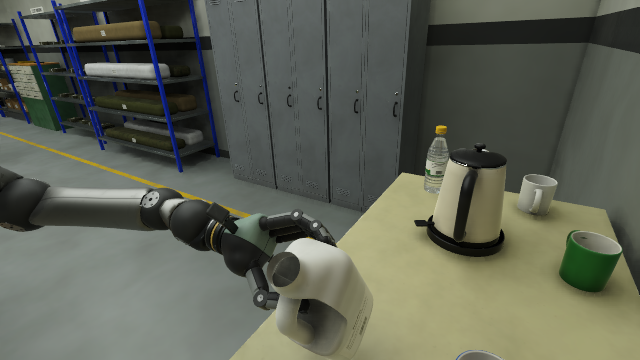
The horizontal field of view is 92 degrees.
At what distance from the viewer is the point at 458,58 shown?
226.7 centimetres

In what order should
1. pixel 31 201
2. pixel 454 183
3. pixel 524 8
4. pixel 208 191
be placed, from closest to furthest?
pixel 31 201 → pixel 454 183 → pixel 524 8 → pixel 208 191

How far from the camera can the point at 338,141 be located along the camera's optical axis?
253.9 cm

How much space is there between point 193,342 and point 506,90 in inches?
98.43

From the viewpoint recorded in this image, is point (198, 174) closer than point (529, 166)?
No

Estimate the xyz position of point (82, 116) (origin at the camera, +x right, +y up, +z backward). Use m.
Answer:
(-4.466, 1.194, -5.863)

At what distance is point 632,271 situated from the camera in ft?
2.33

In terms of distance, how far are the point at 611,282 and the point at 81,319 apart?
7.480ft

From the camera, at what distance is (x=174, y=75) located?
3.56 m

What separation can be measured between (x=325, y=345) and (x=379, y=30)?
6.841ft

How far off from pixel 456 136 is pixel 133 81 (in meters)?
3.39

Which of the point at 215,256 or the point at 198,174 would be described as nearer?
the point at 215,256

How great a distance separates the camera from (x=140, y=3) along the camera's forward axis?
293.2 centimetres

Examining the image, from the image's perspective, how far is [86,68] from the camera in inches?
156.77

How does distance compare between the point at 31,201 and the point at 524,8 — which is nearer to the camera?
the point at 31,201

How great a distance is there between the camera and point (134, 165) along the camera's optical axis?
391.7 cm

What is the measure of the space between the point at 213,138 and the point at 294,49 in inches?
78.36

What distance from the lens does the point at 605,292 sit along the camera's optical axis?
616 mm

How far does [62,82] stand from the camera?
5592 mm

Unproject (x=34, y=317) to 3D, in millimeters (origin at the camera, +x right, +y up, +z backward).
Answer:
(-1606, -773, -1753)

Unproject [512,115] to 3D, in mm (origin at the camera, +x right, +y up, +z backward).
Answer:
(1371, 459, -2220)

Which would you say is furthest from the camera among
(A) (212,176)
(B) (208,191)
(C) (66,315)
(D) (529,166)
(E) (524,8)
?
(A) (212,176)

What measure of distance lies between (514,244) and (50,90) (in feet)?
22.62
